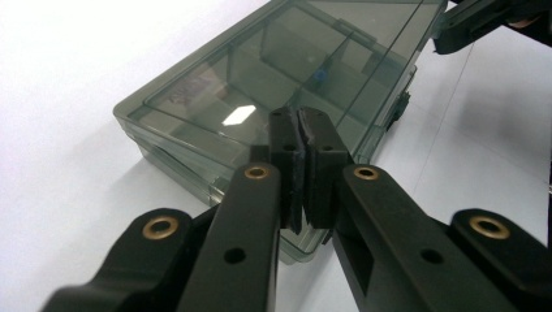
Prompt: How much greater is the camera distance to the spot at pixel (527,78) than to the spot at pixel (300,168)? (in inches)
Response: 10.1 inches

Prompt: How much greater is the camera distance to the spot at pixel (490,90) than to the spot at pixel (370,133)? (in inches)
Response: 5.1 inches

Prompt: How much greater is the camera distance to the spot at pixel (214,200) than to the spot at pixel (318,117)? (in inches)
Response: 2.5 inches

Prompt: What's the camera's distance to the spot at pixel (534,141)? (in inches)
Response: 11.3 inches

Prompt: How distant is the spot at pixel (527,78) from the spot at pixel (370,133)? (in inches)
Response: 12.0 inches

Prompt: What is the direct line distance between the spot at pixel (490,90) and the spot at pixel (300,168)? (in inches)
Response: 13.3 inches

